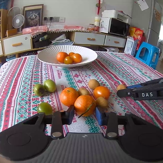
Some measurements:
need distance the rough-skinned mandarin seen at 83,104 to the point at 37,27
Measure in cm. Number only. Answer: 96.6
How far from the camera would you say the point at 37,27 is, in cm? Number only. Answer: 75.6
Which of the rough-skinned mandarin seen at 83,104 and the point at 75,95 is the camera farther from? Answer: point at 75,95
Roughly how far is the point at 110,47 from the point at 111,86 in the actual scene, in cm? Number only. Answer: 116.7
What is the distance between the camera and the point at 110,47, in cm? Number only. Answer: 121.0
Is the distance from the camera to the point at 111,86 smaller than the distance from the camera to the point at 18,39? Return a boolean. Answer: True
Could you estimate how far the point at 75,12 is from the camera, in cm? Number only. Answer: 95.7
Depth of the point at 15,43 from the viewer, in cm? Number only. Answer: 69.1
